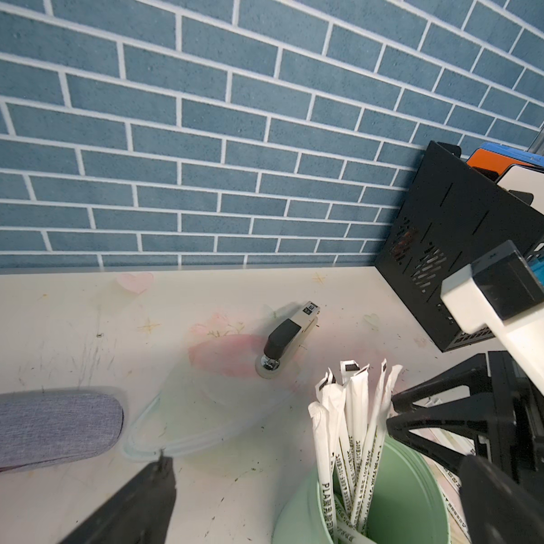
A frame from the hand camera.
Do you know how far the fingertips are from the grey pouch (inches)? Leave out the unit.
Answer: 14
